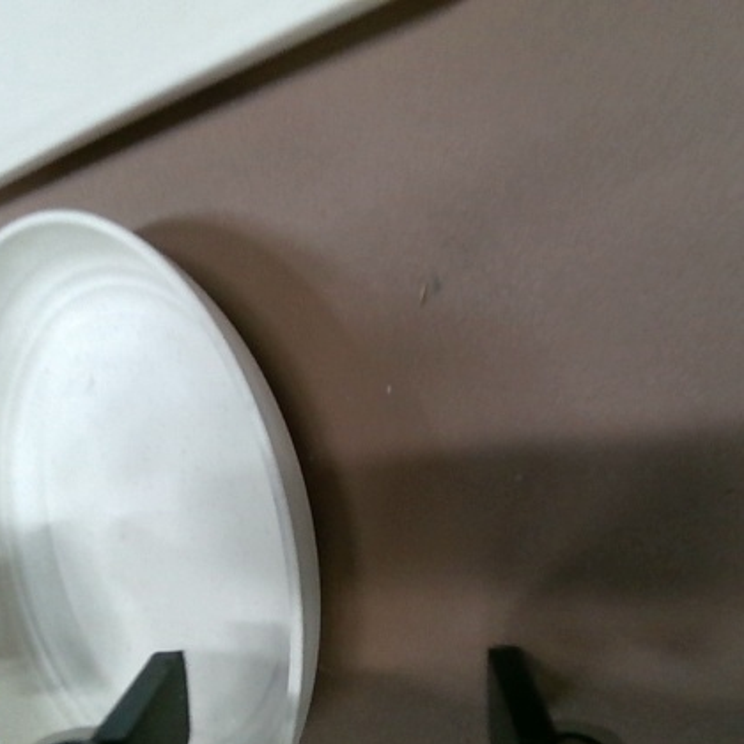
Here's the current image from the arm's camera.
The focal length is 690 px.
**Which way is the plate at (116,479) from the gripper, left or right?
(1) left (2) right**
(1) left

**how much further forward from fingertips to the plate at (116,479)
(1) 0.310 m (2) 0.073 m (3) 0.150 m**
(2) 0.073 m

